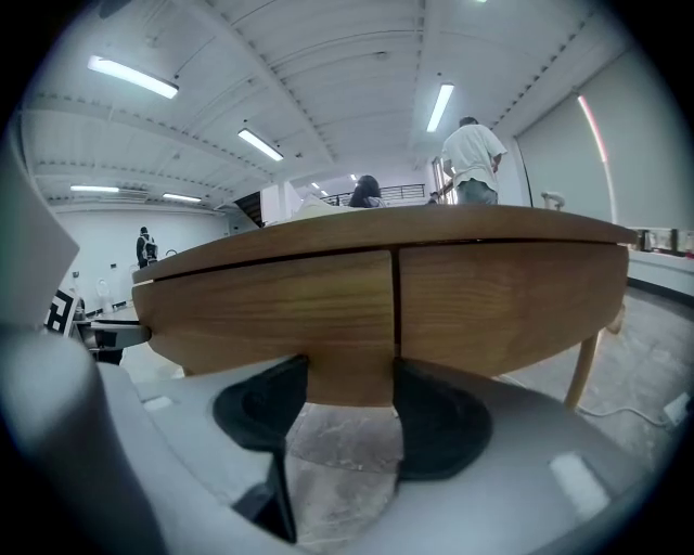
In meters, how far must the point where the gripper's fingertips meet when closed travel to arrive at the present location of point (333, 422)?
0.44

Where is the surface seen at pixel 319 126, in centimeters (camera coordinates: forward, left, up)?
(246.5, 55.7, 290.5)

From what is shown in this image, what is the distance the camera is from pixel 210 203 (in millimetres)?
4257

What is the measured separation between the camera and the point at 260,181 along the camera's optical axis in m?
4.17

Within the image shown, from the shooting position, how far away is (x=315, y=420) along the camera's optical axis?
371mm

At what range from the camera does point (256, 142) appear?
85.29 inches

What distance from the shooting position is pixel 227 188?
397.2cm

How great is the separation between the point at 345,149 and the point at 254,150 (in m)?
2.10

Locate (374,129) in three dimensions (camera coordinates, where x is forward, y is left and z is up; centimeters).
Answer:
(270.0, -54.6, 307.1)

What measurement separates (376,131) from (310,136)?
1407mm

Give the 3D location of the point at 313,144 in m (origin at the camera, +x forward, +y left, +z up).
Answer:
(3.027, 0.766, 2.954)

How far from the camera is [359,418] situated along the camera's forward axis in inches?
14.68

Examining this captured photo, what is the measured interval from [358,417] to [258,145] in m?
3.74

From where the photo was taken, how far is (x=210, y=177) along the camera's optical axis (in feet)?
10.31

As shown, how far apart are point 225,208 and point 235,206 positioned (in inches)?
17.10

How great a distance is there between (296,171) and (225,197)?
105.19 inches

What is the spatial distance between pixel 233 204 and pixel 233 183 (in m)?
1.16

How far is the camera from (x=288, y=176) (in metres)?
3.98

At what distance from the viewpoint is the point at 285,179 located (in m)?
4.03
